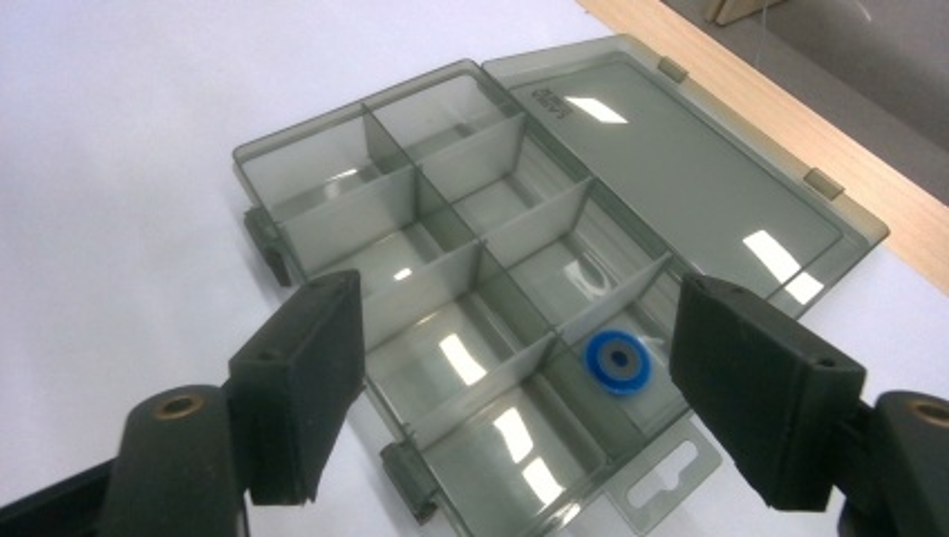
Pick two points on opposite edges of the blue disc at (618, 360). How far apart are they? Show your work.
Physical size ≈ 2.8 cm
Edge pixels: (594, 336), (643, 385)
Apparent size = √((643 - 594)² + (385 - 336)²) = 69 px
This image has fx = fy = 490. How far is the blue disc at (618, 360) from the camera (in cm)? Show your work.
Depth = focal length × physical size / apparent size = 490 × 2.8 / 69 = 19.9 cm
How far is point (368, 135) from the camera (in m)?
0.243
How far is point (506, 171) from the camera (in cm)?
26.4
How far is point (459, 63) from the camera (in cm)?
25.2
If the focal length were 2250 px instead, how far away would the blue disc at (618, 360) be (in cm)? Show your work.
Depth = focal length × physical size / apparent size = 2250 × 2.8 / 69 = 91.3 cm
